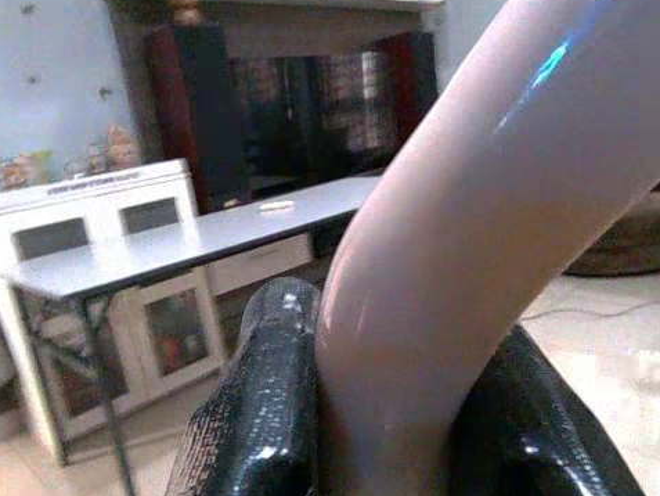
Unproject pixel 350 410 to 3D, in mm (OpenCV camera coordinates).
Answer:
(2, 20, 68)

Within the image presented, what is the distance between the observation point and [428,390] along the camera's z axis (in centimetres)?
6.4

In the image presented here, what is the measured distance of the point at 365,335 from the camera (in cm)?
6.3

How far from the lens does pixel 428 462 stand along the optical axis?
6.9cm

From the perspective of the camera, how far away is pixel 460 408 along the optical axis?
67 mm

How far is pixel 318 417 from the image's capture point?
7.0 cm

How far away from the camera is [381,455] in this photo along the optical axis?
0.069 meters

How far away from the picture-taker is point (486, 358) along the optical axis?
6.4 centimetres

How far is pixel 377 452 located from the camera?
0.225ft

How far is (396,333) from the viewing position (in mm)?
61
